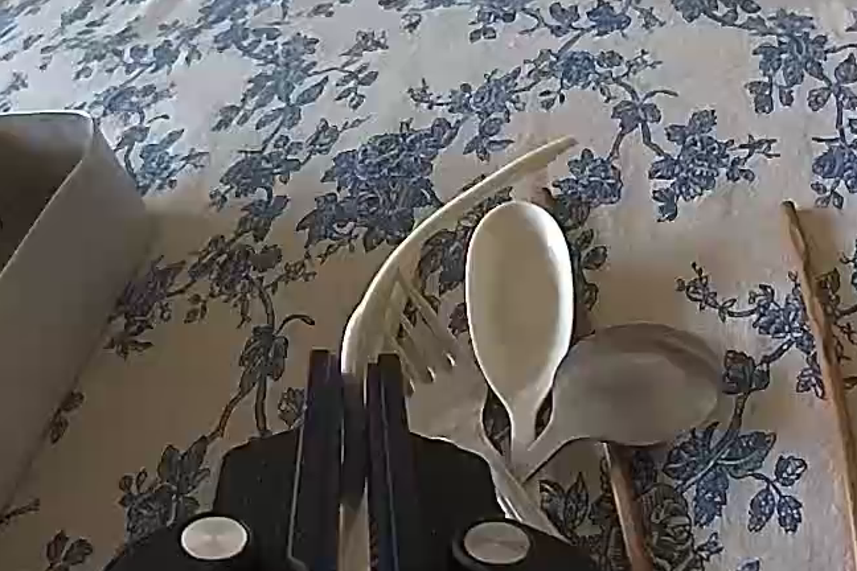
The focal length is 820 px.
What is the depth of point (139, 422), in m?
0.26
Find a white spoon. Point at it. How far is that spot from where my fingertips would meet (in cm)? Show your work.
Where the fingertips would meet: pixel (359, 404), depth ≈ 12.9 cm
White spoon: pixel (515, 250), depth ≈ 24.4 cm
Ahead = object depth - fingertip depth = 24.4 - 12.9 = 11.5 cm
Right of the fingertips ≈ 4.8 cm
Down from the fingertips ≈ -1.5 cm
Distance = √(ahead² + right² + down²) = √(11.5² + 4.8² + (-1.5)²) = 12.6 cm
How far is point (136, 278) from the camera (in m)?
0.31
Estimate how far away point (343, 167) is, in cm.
32.3
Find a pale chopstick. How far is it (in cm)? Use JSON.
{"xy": [808, 292], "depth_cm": 21.2}
